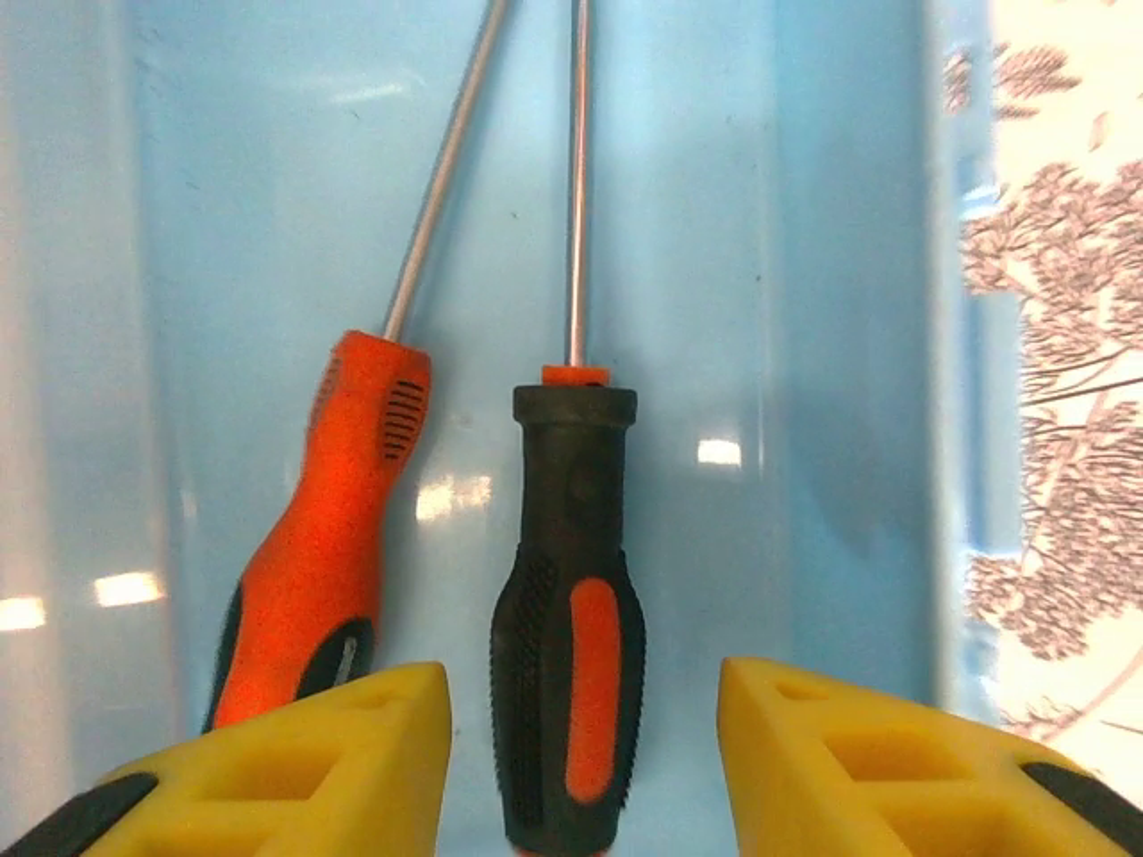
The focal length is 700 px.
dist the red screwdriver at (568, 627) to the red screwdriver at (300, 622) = 5.2cm
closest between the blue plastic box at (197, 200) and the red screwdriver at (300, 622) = the red screwdriver
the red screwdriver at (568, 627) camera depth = 12.8cm
